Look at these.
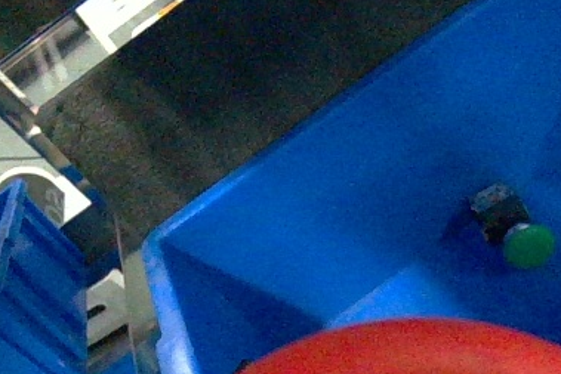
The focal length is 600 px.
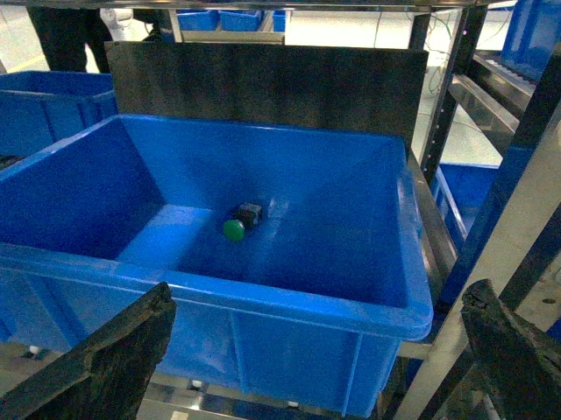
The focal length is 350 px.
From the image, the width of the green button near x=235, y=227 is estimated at 3.6 cm.
